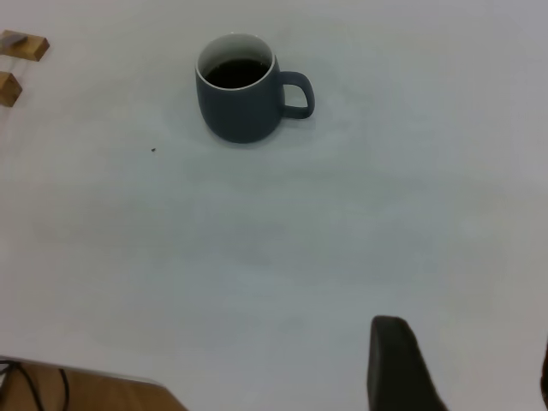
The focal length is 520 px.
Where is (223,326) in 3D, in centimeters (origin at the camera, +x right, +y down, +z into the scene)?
(-4.4, 11.0, 49.2)

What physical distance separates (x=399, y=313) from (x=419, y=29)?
0.374 metres

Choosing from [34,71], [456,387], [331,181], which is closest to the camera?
[456,387]

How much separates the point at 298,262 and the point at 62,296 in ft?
0.768

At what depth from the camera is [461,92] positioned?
60.9 centimetres

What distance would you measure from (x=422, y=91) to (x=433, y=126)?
0.052 m

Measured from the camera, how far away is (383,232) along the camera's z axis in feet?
1.735

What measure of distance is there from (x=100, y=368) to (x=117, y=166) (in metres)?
0.221

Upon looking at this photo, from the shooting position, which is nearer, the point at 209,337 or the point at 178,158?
the point at 209,337

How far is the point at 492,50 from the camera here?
0.637 m

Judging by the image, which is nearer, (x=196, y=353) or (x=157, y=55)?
(x=196, y=353)

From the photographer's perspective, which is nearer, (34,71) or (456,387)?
(456,387)

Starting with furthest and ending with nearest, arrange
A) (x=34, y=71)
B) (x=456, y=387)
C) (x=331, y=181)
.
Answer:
(x=34, y=71)
(x=331, y=181)
(x=456, y=387)

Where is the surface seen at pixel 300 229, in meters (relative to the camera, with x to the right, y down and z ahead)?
(0.032, 0.020, 0.536)

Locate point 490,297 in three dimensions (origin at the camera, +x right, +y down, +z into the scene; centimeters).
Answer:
(20.6, 8.2, 49.0)

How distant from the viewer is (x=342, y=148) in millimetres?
581

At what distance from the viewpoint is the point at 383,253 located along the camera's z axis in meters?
0.518

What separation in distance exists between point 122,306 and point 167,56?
32.6 centimetres

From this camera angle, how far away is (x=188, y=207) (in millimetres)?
556

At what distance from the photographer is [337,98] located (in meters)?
0.614

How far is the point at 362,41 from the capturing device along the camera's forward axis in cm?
65.6

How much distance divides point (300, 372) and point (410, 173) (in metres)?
0.241

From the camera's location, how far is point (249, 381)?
18.39 inches
